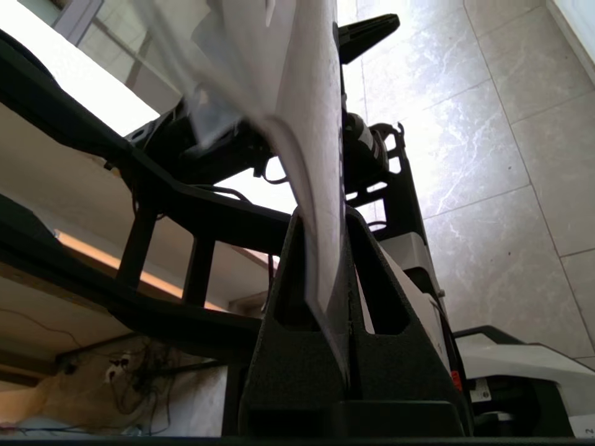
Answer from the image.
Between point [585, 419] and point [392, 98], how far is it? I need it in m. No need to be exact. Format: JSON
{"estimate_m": 1.60}
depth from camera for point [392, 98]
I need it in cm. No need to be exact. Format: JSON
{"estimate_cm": 205}
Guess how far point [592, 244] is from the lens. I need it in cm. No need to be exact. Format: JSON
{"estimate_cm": 120}
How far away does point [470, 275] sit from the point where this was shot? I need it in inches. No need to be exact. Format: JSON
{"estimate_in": 55}
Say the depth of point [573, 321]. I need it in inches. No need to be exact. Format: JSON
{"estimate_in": 45}
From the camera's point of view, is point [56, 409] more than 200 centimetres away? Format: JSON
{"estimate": true}
